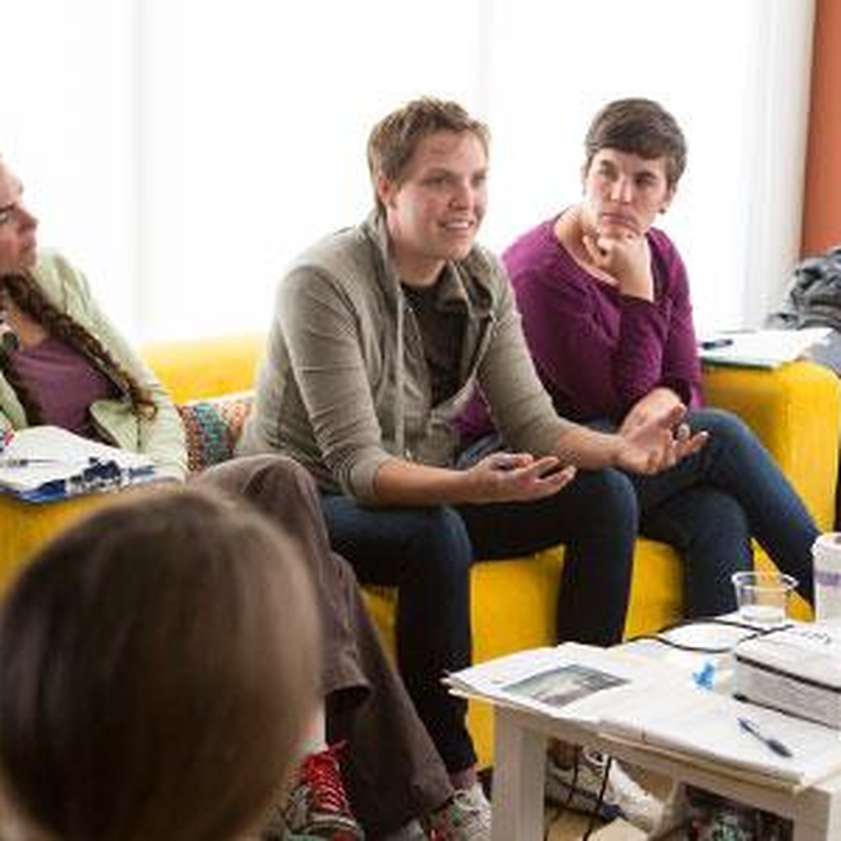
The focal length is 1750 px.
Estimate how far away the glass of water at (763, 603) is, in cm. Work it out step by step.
Edges: (733, 586), (796, 586)
Real size ≈ 8.3 cm
Size in the image = 796 - 733 = 63 px
Depth = focal length · real size / size in the image = 1750 · 8.3 / 63 = 230.6 cm
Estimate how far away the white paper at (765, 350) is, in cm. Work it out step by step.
Edges: (699, 350), (815, 347)
Real size ≈ 23.5 cm
Size in the image = √((815 - 699)² + (350 - 347)²) = 116 px
Depth = focal length · real size / size in the image = 1750 · 23.5 / 116 = 354.5 cm
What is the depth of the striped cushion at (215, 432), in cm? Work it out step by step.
Edges: (179, 411), (253, 399)
Real size ≈ 12.5 cm
Size in the image = √((253 - 179)² + (411 - 399)²) = 75 px
Depth = focal length · real size / size in the image = 1750 · 12.5 / 75 = 291.7 cm
